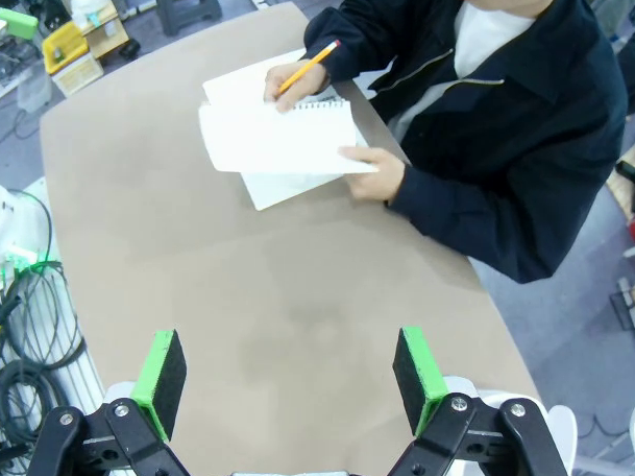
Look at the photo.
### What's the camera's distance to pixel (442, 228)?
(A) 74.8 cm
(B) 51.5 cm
(B)

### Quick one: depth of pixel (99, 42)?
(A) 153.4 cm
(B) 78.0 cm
(A)

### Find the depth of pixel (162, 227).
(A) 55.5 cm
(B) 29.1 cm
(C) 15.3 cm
(A)

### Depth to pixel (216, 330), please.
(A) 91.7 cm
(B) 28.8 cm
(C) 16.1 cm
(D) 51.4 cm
(D)

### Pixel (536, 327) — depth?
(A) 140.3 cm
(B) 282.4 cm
(A)

